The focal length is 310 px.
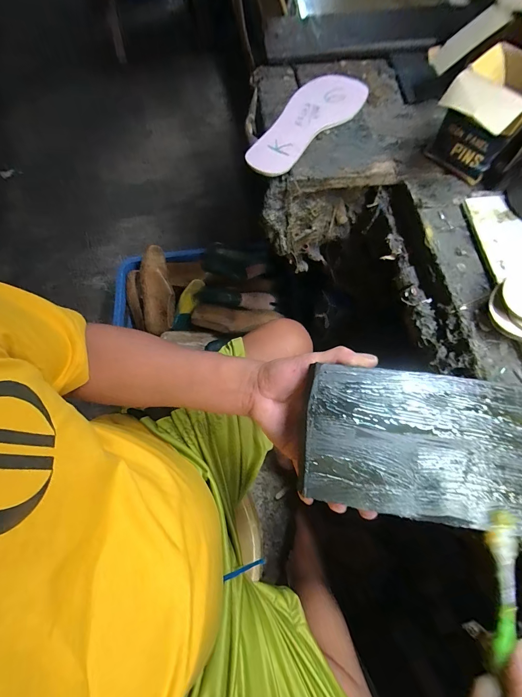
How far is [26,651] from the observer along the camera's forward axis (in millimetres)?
170

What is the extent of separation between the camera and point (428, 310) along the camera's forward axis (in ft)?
1.206

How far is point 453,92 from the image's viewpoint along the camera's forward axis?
1.033 ft

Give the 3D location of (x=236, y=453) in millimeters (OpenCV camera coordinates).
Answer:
(-40, 172, 504)

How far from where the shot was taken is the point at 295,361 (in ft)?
1.009

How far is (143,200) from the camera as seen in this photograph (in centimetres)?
138.6

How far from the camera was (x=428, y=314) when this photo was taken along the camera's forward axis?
36.6 centimetres

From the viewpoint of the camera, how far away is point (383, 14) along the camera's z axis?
480 millimetres

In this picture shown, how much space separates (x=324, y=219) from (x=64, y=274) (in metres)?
1.142

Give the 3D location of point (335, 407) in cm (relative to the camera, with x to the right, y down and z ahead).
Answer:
(6.7, 5.3, 27.7)

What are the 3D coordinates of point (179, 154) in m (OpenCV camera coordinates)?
(-0.377, -0.897, 1.426)

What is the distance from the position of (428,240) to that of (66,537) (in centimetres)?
44.8

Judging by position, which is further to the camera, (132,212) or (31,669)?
(132,212)

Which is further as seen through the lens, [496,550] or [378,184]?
[378,184]

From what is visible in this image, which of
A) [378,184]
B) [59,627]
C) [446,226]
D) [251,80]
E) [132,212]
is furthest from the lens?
[132,212]

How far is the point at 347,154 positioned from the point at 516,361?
0.320 metres

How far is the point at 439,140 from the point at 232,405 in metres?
0.414

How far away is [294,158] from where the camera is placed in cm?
39.0

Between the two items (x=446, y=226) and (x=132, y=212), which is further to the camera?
(x=132, y=212)

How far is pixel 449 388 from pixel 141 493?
28.9cm

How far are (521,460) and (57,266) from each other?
148.1cm

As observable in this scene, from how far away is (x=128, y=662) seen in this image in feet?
0.746

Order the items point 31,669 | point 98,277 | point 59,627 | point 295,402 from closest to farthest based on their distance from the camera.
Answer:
point 31,669 < point 59,627 < point 295,402 < point 98,277
